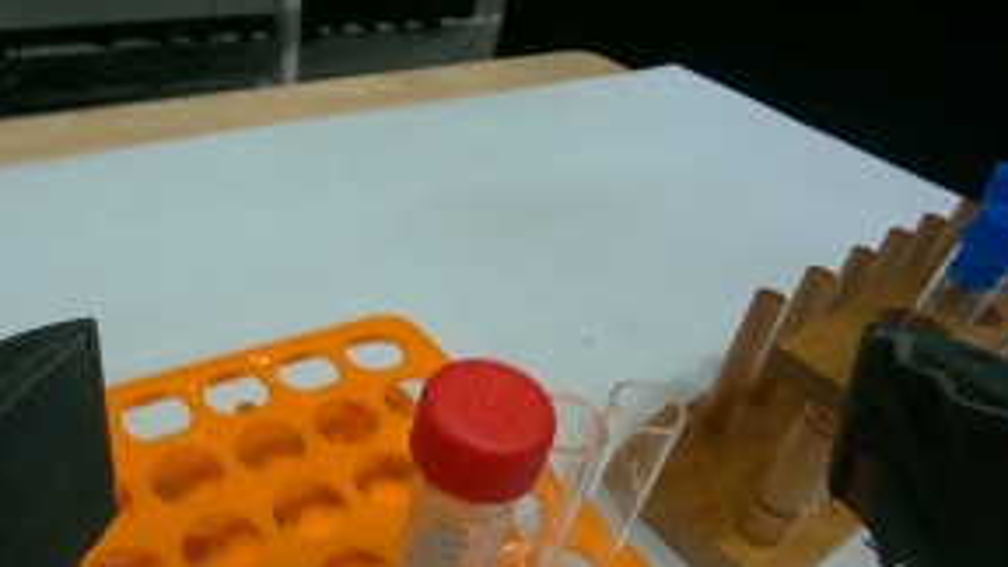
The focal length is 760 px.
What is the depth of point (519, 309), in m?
0.345
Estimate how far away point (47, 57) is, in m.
2.005
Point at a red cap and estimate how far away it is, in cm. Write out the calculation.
Location: (484, 418)
Edge pixels: (459, 498), (503, 365)
Span in pixels = sqrt((503 - 459)^2 + (498 - 365)^2) = 140 px
Actual span ≈ 2.2 cm
Depth = focal length * actual span / span in pixels = 760 * 2.2 / 140 = 11.9 cm
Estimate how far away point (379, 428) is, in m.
0.208
